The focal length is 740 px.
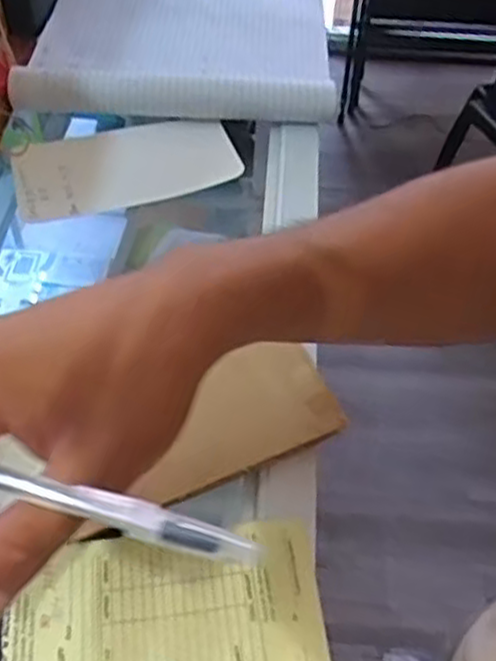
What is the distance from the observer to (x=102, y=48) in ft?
1.972

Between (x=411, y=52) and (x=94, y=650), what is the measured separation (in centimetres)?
214.0

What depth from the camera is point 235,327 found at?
0.293 metres

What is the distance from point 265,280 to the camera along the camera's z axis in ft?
0.973

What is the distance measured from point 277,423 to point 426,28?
78.54 inches

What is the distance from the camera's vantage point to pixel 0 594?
0.229m

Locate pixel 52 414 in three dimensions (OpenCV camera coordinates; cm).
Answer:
(-6.3, 2.6, 24.1)

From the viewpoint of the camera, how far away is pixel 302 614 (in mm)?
353

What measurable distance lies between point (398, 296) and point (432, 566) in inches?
48.40

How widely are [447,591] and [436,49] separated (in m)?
1.515

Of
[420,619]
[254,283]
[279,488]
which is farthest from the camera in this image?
[420,619]

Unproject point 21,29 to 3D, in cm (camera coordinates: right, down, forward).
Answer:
(-18.9, -25.1, 59.1)

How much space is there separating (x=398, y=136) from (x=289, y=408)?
1764 millimetres

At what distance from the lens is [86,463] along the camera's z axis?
0.244 m

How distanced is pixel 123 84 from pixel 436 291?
0.994 feet

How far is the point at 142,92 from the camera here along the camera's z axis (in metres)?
0.535

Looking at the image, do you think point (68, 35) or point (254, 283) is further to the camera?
point (68, 35)

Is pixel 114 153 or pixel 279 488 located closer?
pixel 279 488

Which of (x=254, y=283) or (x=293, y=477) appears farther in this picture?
(x=293, y=477)

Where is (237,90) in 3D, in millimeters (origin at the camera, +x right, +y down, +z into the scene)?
(-8, -180, 539)

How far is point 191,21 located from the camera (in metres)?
0.627

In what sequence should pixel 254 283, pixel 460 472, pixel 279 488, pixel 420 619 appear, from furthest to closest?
pixel 460 472 → pixel 420 619 → pixel 279 488 → pixel 254 283

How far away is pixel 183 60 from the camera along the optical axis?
1.965 feet
